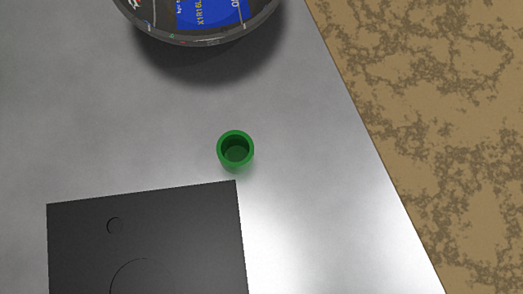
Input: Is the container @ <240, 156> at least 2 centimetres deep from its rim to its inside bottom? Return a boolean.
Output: true
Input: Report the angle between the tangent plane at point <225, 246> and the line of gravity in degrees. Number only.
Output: 90
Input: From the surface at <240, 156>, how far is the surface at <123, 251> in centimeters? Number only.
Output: 13
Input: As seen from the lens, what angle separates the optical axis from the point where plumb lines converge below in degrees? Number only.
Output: 14
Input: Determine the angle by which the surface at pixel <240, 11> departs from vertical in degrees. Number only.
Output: 56
